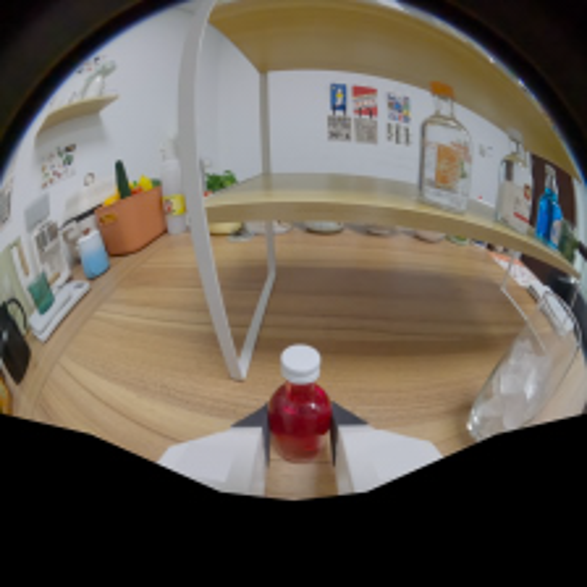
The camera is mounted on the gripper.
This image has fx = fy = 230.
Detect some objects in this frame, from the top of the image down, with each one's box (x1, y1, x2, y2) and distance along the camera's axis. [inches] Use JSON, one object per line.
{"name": "clear glass bottle", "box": [419, 81, 472, 212], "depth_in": 3.5}
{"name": "white yellow bottle", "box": [160, 142, 186, 233], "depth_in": 20.3}
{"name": "green plant", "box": [207, 170, 236, 191], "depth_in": 44.6}
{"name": "wooden shelf", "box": [204, 173, 579, 278], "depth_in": 4.6}
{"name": "orange basket", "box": [94, 186, 168, 257], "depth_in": 17.1}

